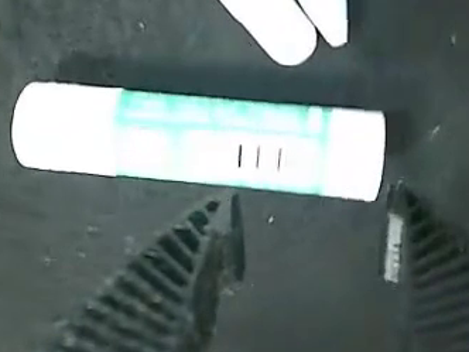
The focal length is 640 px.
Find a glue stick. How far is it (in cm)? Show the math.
Position in the image: (199, 140)
Endpoints: (12, 123), (383, 157)
Size in pixels = sqrt((383 - 12)^2 + (157 - 123)^2) = 373 px
Physical size: about 8.6 cm
Distance from the camera = focal length * physical size / size in pixels = 640 * 8.6 / 373 = 14.8 cm
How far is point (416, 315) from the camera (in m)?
0.097
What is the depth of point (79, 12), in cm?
14.5
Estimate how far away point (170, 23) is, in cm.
14.5
